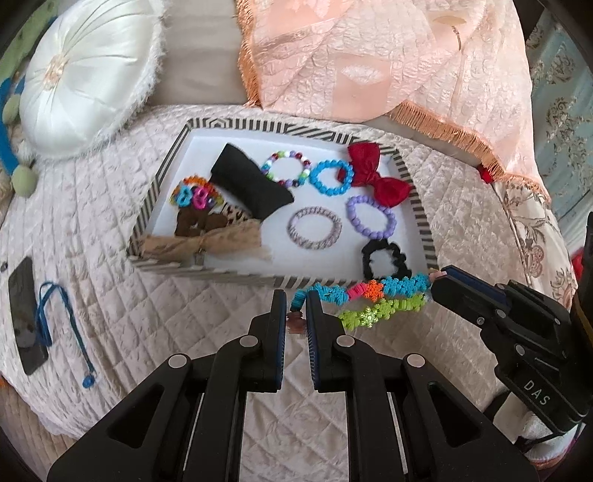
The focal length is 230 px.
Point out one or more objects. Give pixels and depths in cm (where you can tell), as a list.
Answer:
- blue cord [44,332]
- black pouch [252,182]: 23.5 cm
- white round cushion [84,74]
- multicolour bead bracelet [286,169]
- lilac bracelet [353,221]

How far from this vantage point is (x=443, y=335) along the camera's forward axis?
8.83 inches

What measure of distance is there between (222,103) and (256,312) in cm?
42.5

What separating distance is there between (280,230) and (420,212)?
7.23 inches

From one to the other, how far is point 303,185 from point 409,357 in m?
0.253

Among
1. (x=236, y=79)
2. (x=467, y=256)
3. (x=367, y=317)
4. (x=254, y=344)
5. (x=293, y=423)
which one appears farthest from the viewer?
(x=236, y=79)

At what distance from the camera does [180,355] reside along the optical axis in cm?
6.7

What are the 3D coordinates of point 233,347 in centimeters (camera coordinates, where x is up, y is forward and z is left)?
(-3.8, 7.4, 2.2)

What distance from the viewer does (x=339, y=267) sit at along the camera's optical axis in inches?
9.59

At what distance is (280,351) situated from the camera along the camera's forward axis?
0.077 m

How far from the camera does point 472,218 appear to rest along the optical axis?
34.9 cm

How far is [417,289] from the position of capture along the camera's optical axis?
0.128m

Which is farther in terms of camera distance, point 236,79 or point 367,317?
point 236,79

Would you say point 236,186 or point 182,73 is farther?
point 182,73

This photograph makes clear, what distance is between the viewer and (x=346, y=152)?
0.340 meters

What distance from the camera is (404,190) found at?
0.942 feet

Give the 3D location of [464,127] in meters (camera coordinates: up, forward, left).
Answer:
(0.251, 0.361, -0.370)

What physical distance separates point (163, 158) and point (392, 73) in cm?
40.7
